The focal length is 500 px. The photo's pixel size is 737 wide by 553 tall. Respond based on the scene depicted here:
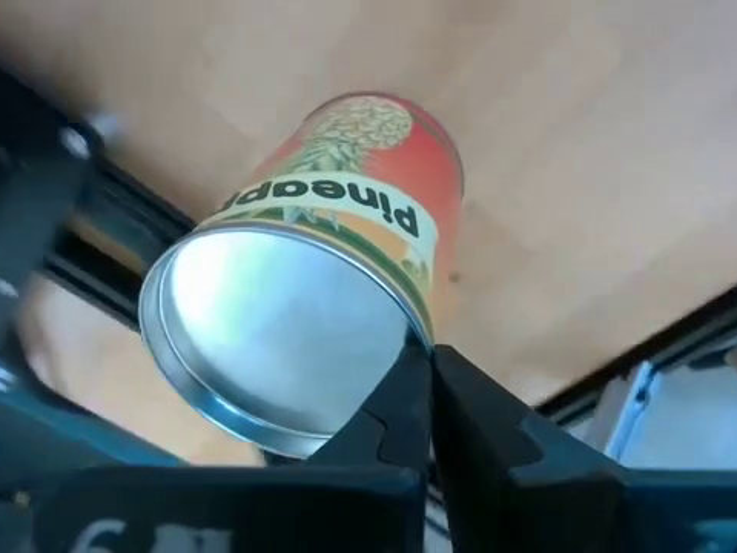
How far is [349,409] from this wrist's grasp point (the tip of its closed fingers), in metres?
0.031

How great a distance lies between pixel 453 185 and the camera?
154 millimetres

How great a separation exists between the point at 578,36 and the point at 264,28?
0.134 meters

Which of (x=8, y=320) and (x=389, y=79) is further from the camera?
(x=8, y=320)

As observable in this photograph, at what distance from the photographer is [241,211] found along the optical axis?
104mm

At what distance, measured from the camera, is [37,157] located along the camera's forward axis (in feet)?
0.766

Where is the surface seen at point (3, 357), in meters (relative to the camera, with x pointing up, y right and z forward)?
(-0.055, -0.250, 0.342)

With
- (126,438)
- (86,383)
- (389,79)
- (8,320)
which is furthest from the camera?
(126,438)

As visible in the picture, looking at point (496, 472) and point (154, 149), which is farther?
point (154, 149)

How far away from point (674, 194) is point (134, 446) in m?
0.407

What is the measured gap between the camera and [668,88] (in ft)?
0.705

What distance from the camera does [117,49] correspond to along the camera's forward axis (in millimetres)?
228

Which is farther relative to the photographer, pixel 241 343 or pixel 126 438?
pixel 126 438

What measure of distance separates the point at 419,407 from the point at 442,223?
0.069 m

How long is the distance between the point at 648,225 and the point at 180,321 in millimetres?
233

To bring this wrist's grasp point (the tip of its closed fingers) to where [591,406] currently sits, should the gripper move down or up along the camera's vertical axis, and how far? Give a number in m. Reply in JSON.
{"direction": "down", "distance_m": 0.062}

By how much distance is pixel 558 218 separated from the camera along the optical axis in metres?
0.255

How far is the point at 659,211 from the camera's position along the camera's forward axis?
24.8 cm

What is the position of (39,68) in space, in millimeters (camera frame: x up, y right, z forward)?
(98, -155, 236)

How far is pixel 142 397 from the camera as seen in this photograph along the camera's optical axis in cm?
36.4

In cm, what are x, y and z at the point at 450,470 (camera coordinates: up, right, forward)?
(-3.3, 1.4, 8.3)

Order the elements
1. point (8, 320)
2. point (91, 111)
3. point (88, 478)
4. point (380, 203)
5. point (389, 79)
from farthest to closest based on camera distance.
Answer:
1. point (8, 320)
2. point (91, 111)
3. point (389, 79)
4. point (380, 203)
5. point (88, 478)

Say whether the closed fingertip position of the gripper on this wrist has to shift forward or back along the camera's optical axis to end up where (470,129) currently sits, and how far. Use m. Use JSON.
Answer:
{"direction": "forward", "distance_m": 0.124}

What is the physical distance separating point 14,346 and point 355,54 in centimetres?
30.3

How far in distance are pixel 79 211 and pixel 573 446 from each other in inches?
10.53

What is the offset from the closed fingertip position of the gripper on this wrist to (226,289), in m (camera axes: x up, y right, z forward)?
(0.017, -0.047, 0.012)

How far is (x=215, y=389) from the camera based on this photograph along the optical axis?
0.132 metres
